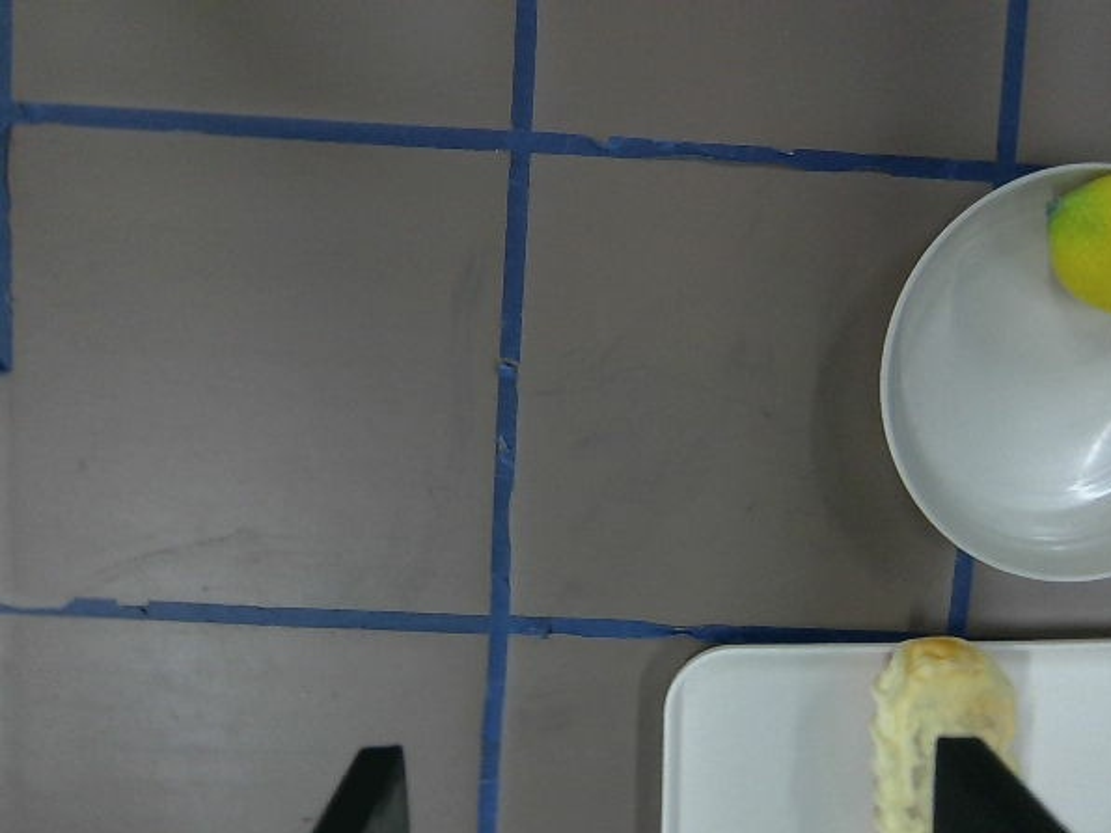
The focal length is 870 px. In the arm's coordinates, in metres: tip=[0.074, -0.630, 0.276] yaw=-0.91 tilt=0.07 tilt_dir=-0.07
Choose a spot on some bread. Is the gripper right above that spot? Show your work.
Bread: at (942, 688)
Going straight down, the gripper lands at: (601, 528)
Gap right in the image ≈ 0.158 m
Gap up in the image ≈ -0.075 m
Image right, in the arm's axes = (cos(yaw), sin(yaw)) = (cos(-0.91), sin(-0.91)) = (0.614, -0.790)
Image up, in the arm's axes = (-sin(yaw), cos(yaw)) = (0.790, 0.614)
Move = gap right × image right + gap up × image up = 0.158 × (0.614, -0.790) + (-0.075) × (0.790, 0.614) = (0.038, -0.171) m
Goal = tip + move = (0.074, -0.630) + (0.038, -0.171) = (0.112, -0.801) m
Length of the move = √(0.038² + (-0.171)²) = 0.175 m
Lined up (within 0.02 m)? 0.175 ≥ 0.02, so no
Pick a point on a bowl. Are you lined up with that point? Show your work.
Bowl: at (1037, 410)
Going straight down, the gripper lands at: (601, 528)
Gap right in the image ≈ 0.222 m
Gap up in the image ≈ 0.054 m
Image right, in the arm's axes = (cos(yaw), sin(yaw)) = (cos(-0.91), sin(-0.91)) = (0.614, -0.790)
Image up, in the arm's axes = (-sin(yaw), cos(yaw)) = (0.790, 0.614)
Move = gap right × image right + gap up × image up = 0.222 × (0.614, -0.790) + 0.054 × (0.790, 0.614) = (0.179, -0.142) m
Goal = tip + move = (0.074, -0.630) + (0.179, -0.142) = (0.253, -0.772) m
Length of the move = √(0.179² + (-0.142)²) = 0.228 m
Lined up (within 0.02 m)? 0.228 ≥ 0.02, so no
